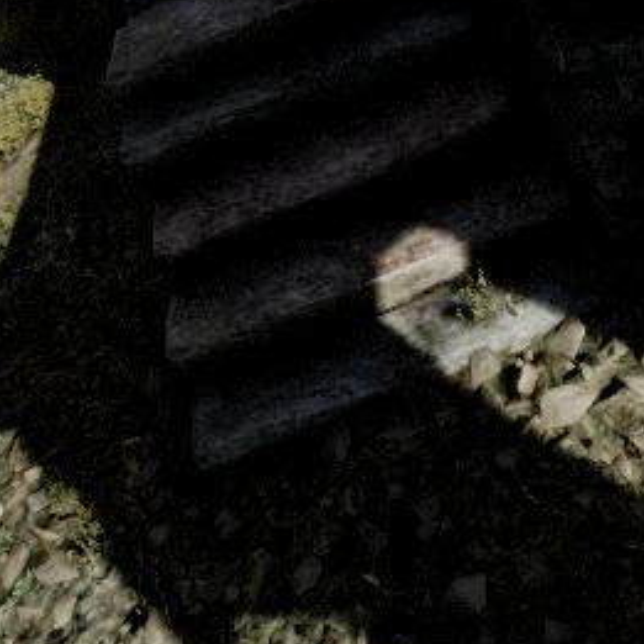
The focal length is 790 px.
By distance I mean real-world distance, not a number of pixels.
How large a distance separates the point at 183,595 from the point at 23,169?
5237 millimetres

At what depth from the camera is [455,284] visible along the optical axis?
14.2 ft

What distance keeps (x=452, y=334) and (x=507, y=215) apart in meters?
0.69

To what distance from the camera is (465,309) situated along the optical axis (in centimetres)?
421

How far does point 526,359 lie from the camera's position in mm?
3899

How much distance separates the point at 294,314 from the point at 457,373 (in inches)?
36.7

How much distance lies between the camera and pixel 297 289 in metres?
4.35

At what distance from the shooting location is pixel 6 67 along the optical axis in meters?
9.63

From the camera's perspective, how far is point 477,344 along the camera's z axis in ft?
13.2

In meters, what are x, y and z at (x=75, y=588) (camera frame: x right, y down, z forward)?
(-1.30, 1.39, 4.43)

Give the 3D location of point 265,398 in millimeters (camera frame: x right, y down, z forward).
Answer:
(-300, 395, 4393)

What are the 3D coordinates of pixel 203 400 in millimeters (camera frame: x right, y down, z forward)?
(-661, 424, 4580)

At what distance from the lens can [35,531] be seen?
4732 millimetres

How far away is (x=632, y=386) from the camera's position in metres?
3.54

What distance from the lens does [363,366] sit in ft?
13.9
